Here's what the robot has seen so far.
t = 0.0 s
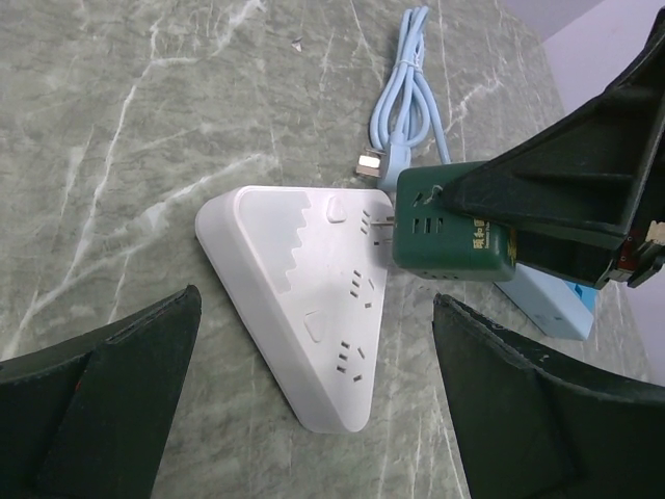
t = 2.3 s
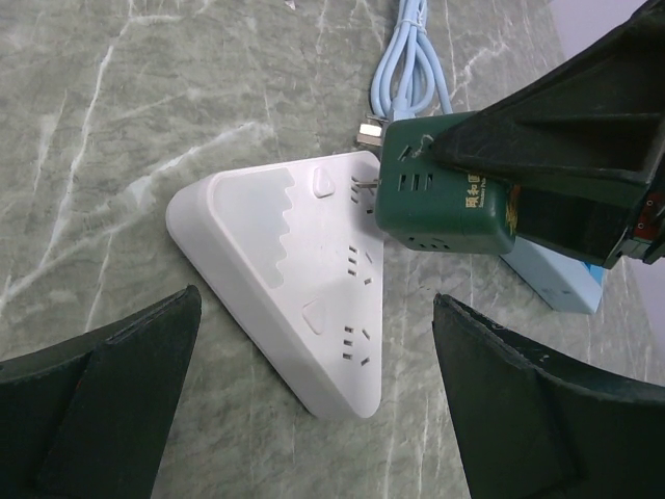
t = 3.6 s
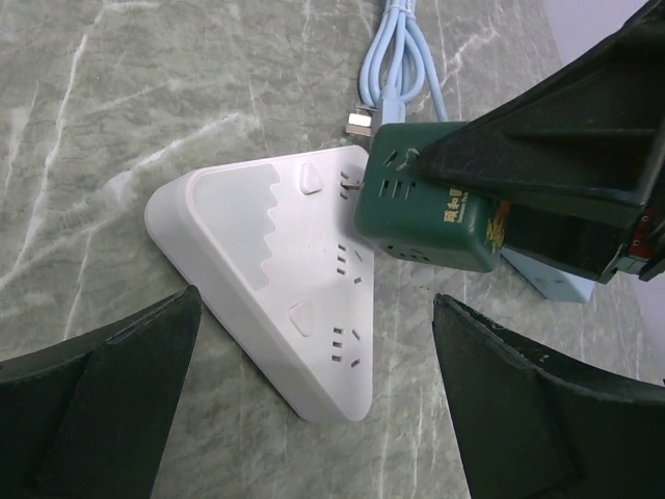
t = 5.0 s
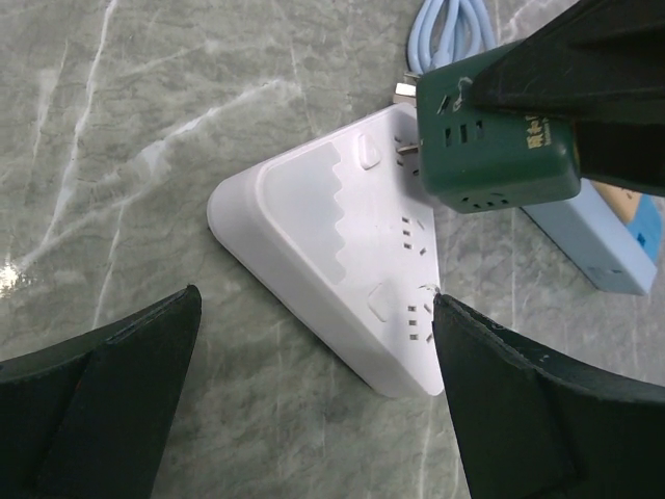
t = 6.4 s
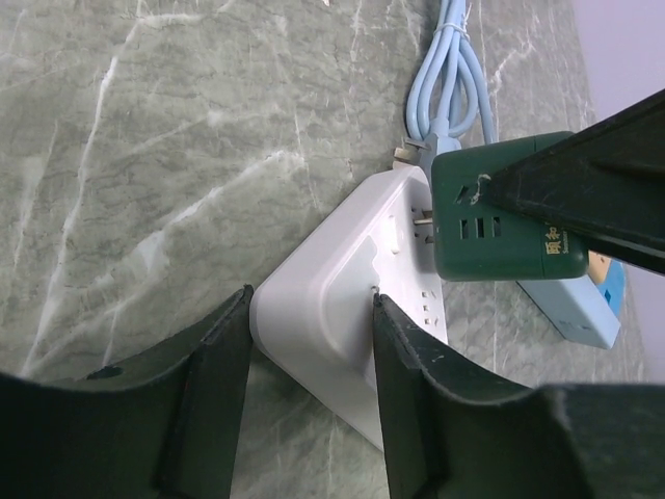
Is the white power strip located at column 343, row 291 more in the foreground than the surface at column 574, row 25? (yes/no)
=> yes
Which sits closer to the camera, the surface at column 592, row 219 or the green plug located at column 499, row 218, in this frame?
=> Comparing the surface at column 592, row 219 with the green plug located at column 499, row 218, the nearer to the camera is the surface at column 592, row 219.
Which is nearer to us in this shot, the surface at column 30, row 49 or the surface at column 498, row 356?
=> Between the surface at column 498, row 356 and the surface at column 30, row 49, the nearer to the camera turns out to be the surface at column 30, row 49.
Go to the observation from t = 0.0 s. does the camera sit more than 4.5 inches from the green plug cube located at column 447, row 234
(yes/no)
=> yes
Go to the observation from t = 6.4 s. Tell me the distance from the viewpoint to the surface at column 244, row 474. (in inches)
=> Along the camera's viewing axis, the surface at column 244, row 474 is 6.2 inches out.
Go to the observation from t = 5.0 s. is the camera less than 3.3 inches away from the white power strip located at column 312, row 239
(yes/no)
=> no
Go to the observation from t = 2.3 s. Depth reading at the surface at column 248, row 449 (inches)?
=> The picture puts the surface at column 248, row 449 at a depth of 7.4 inches.
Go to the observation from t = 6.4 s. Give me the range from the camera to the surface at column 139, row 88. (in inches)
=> The surface at column 139, row 88 is at a depth of 6.1 inches.
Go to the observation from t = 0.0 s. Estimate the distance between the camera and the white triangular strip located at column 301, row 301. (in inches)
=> The camera sees the white triangular strip located at column 301, row 301 at a depth of 7.6 inches.
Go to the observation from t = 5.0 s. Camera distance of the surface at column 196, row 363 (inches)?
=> Along the camera's viewing axis, the surface at column 196, row 363 is 6.3 inches out.
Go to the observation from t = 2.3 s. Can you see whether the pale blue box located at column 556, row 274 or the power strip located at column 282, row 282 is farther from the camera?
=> Given the pale blue box located at column 556, row 274 and the power strip located at column 282, row 282, the farther one from the lens is the pale blue box.
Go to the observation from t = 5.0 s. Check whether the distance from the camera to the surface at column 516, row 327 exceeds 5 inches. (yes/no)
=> yes
